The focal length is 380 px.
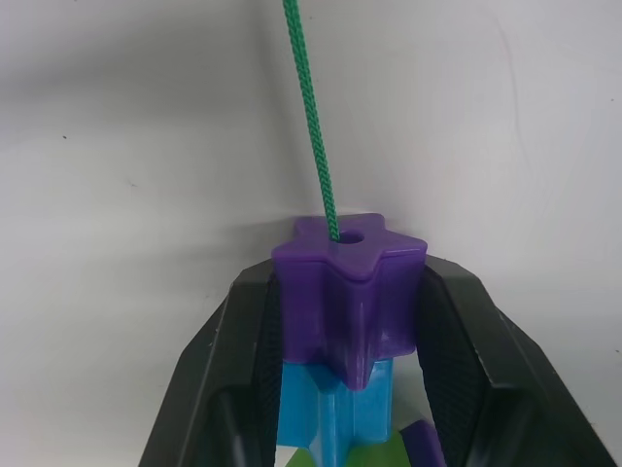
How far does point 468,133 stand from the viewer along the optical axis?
0.089 m

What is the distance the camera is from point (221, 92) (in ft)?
0.283

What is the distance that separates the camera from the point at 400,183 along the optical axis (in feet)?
0.308

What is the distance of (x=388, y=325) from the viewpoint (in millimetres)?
87

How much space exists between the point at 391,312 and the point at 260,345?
0.033m

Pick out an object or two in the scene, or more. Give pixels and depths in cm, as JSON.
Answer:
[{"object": "purple star-shaped block", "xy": [349, 286], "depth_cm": 7.6}, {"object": "blue block", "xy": [335, 414], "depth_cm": 9.3}]

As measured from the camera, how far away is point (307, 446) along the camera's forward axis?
0.103 meters

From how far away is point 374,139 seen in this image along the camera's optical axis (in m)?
0.089

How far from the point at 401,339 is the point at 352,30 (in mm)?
68

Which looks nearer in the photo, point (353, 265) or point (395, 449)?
point (353, 265)

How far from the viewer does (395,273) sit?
82 millimetres

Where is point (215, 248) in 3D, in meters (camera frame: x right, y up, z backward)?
(-0.026, -0.004, -0.105)

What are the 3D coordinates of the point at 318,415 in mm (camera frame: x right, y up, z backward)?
(2, -46, -95)

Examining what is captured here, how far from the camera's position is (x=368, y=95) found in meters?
0.085

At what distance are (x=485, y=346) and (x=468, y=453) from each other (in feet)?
0.067
